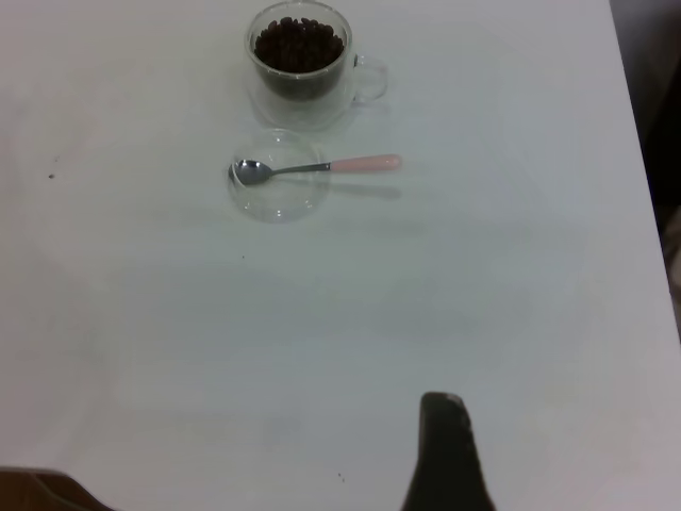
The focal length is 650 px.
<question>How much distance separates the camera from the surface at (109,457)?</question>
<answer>roughly 44.7 centimeters</answer>
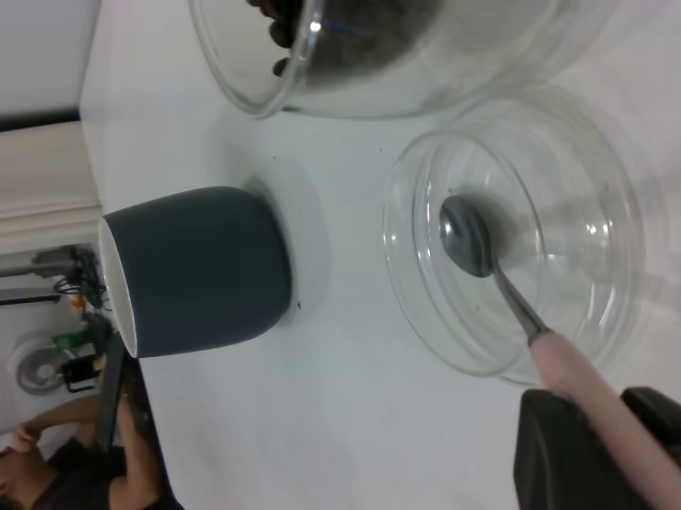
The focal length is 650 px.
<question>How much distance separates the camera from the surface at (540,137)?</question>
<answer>roughly 18.5 centimeters</answer>
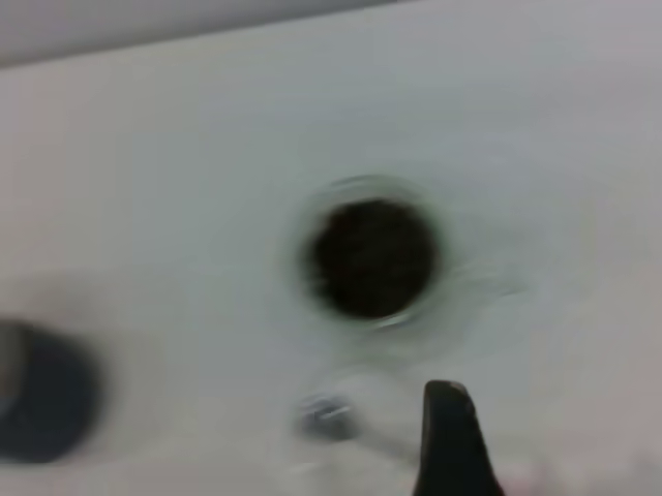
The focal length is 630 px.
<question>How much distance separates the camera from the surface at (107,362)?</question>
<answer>roughly 44.6 centimeters</answer>
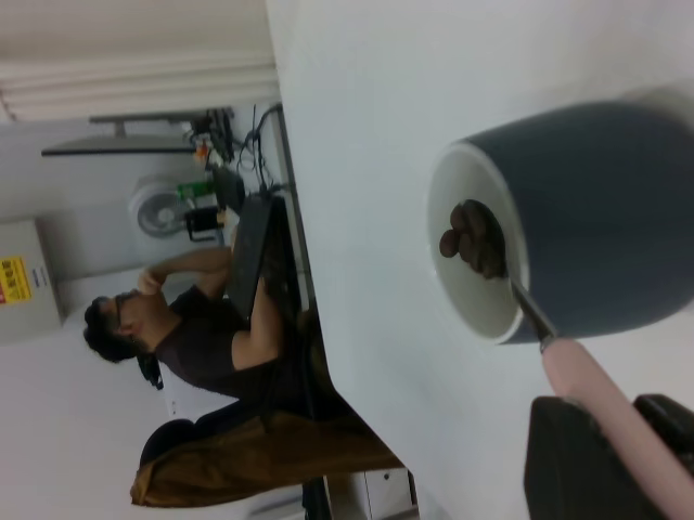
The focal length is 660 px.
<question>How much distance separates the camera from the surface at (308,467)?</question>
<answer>roughly 205.3 centimeters</answer>
